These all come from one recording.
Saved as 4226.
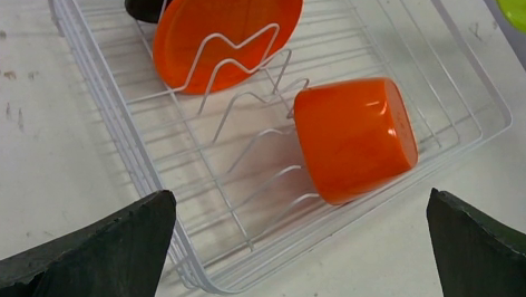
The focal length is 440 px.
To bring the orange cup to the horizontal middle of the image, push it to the left.
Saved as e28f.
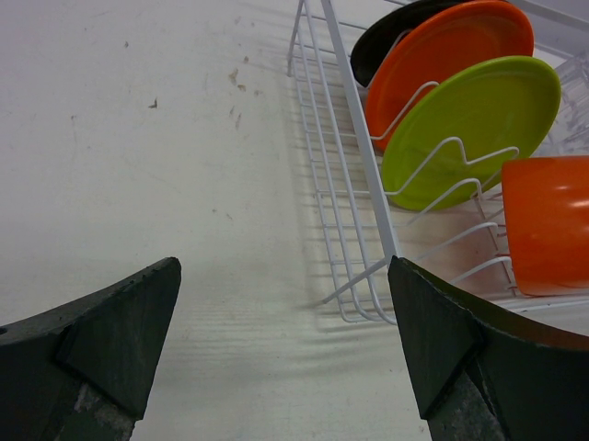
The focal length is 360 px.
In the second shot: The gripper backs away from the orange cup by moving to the left.
